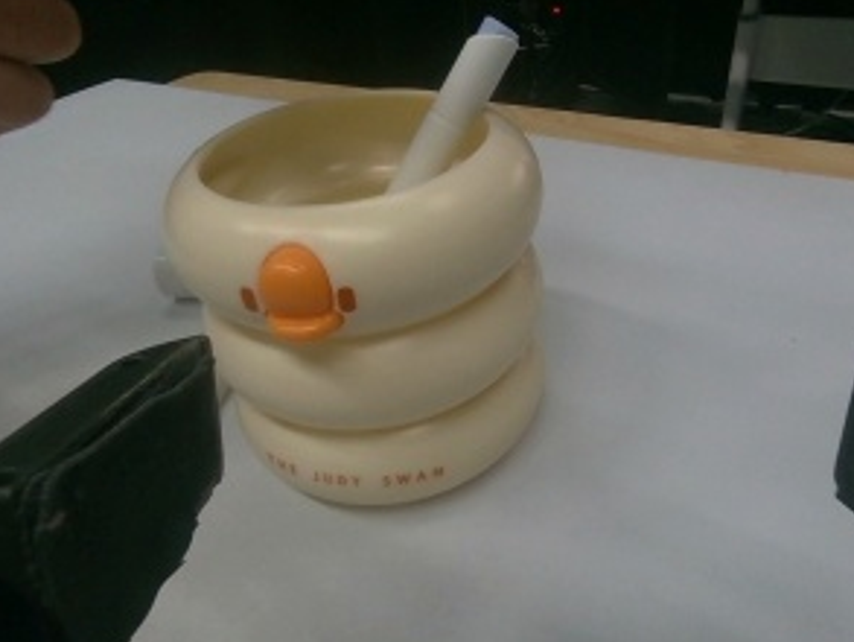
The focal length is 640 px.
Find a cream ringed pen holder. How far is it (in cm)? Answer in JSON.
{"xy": [365, 290], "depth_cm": 13.9}
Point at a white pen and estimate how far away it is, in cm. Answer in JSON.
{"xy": [479, 71], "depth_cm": 16.7}
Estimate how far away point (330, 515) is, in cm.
19.5
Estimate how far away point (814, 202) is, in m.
0.317
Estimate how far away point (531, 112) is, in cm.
50.4
